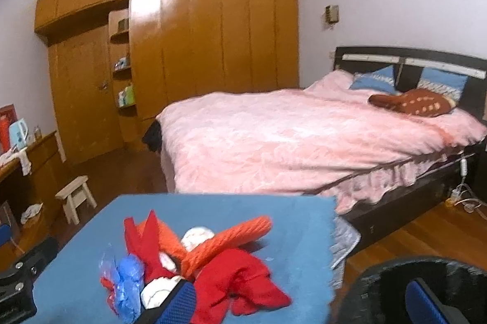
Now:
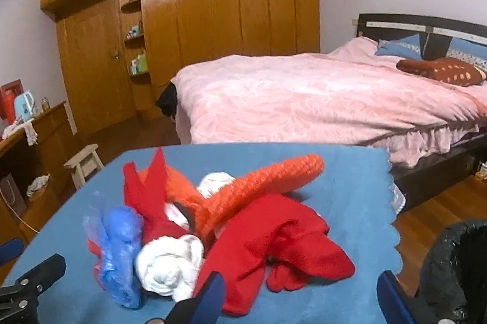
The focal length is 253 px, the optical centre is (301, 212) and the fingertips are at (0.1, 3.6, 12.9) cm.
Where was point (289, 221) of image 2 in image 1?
[243, 268]
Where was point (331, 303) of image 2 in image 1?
[274, 323]
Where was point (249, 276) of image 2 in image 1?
[218, 304]
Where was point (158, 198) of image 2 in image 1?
[154, 249]
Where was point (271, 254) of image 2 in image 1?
[232, 290]
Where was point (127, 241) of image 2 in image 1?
[135, 280]
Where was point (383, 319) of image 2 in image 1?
out of view
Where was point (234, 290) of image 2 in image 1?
[208, 313]
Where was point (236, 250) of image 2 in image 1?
[208, 286]
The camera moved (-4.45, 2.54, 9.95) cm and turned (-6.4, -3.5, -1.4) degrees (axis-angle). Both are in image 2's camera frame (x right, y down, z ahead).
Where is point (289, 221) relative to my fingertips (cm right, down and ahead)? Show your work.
Match in image 1: (243, 268)
Lens distortion: too large to triangulate
Depth ≈ 20.7 cm
Right of the camera = (x - centre x) * depth / focal length = (289 - 301) * 20.7 / 253 = -1.0 cm
Down from the camera = (y - centre y) * depth / focal length = (221 - 212) * 20.7 / 253 = 0.7 cm
From the fingertips = (right, down, depth) - fingertips = (-1.0, 0.7, 20.7) - (0.1, 3.6, 12.9) = (-1.1, -2.9, 7.8) cm
Between the fingers? no
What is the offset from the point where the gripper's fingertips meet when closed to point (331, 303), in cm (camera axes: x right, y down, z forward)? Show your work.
Match in image 1: (274, 323)
Lens distortion: too large to triangulate
Depth ≈ 20.8 cm
Right of the camera ≈ 2.6 cm
Down from the camera ≈ 7.9 cm
From the fingertips = (right, down, depth) - fingertips = (2.6, 7.9, 20.8) - (0.1, 3.6, 12.9) = (2.5, 4.3, 7.9) cm
Between the fingers? no
